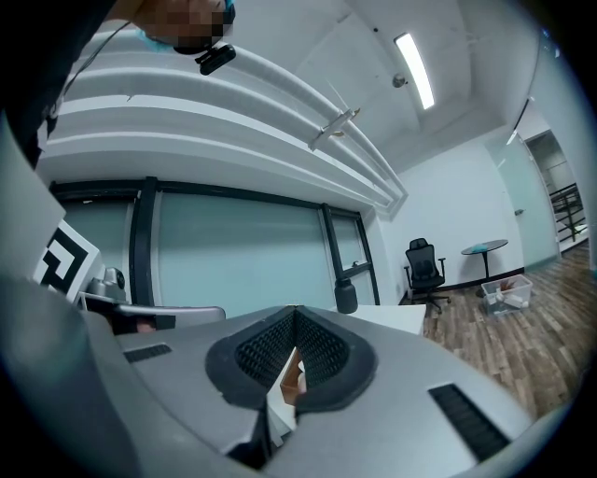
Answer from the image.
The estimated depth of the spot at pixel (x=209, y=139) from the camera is 0.7 metres.
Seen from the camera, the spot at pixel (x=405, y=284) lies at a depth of 2.3 metres.
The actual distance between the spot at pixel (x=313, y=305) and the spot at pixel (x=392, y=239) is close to 2.0 metres.
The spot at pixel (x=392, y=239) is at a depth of 2.4 metres.
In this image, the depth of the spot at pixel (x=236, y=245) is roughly 1.0 metres.
